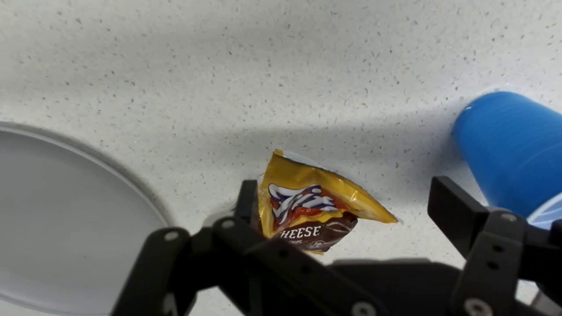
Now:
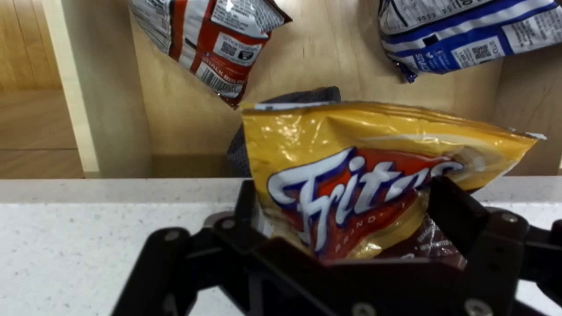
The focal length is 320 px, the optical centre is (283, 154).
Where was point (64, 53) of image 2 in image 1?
out of view
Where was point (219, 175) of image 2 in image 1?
out of view
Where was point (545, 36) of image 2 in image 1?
out of view
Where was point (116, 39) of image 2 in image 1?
out of view
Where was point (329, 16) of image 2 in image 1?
out of view
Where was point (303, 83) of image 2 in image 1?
out of view
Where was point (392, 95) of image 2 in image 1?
out of view
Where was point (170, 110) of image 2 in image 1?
out of view
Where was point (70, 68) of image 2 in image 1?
out of view
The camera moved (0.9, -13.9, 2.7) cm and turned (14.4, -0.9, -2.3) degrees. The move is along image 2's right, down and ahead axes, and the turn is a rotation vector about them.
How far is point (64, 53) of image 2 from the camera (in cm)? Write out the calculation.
Same point in image 1: out of view, so can't triangulate
Depth: about 22.2 cm
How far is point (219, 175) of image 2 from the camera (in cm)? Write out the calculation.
Same point in image 1: out of view, so can't triangulate
Depth: about 34.3 cm
